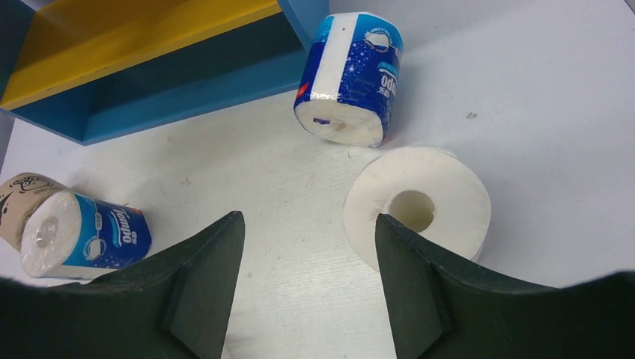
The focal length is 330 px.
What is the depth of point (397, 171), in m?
0.269
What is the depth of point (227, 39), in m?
0.559
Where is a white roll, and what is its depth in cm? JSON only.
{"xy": [415, 185], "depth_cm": 25.9}
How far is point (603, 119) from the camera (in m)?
0.314
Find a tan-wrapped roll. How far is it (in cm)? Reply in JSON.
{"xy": [27, 190], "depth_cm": 48.6}
